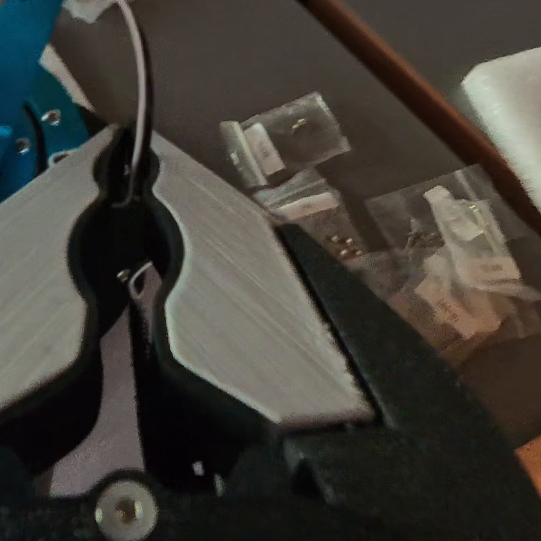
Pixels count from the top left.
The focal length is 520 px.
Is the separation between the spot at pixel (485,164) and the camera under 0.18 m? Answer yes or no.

No.

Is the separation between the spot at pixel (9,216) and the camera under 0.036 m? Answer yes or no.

No.

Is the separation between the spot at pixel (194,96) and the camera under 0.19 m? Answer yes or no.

No.

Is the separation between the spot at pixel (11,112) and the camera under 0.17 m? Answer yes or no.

Yes.

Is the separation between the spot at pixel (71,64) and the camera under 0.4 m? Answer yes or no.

Yes.

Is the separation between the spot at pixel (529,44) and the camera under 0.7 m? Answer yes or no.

Yes.

